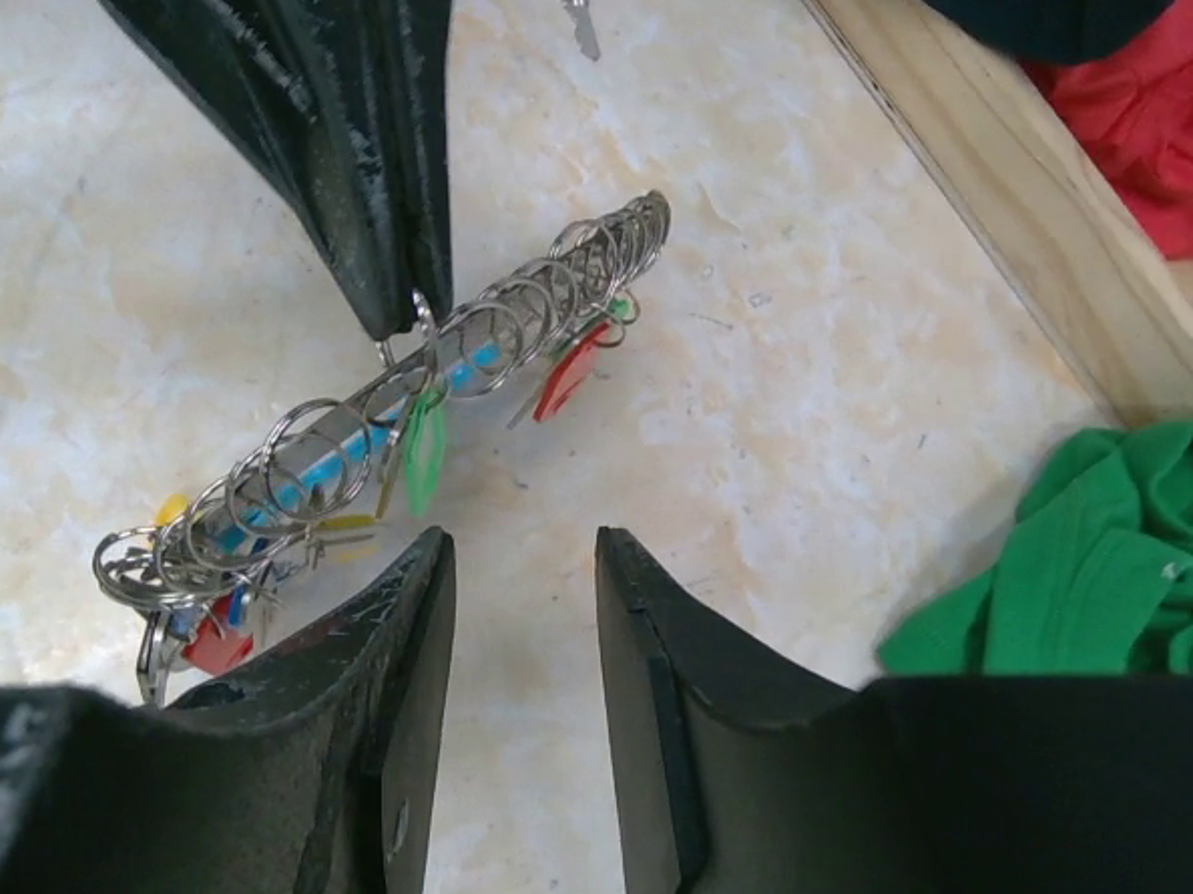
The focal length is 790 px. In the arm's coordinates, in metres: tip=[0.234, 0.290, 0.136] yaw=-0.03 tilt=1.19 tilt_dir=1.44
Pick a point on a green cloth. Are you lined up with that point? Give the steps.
Green cloth: at (1087, 591)
Where the gripper would land if lowered vertically: (438, 605)
Error right in the picture ≈ 0.214 m
Error up in the picture ≈ 0.006 m
Picture right, in the arm's axes = (cos(yaw), sin(yaw)) = (cos(-0.03), sin(-0.03)) = (1.000, -0.030)
Picture up, in the arm's axes = (-sin(yaw), cos(yaw)) = (0.030, 1.000)
Move = error right * picture right + error up * picture up = 0.214 * (1.000, -0.030) + 0.006 * (0.030, 1.000) = (0.214, 0.000) m
Target = tip + move = (0.234, 0.290) + (0.214, 0.000) = (0.448, 0.290) m
Length of the move = sqrt(0.214^2 + 0.000^2) = 0.214 m
Lined up (within 0.02 m)? 0.214 >= 0.02, so no
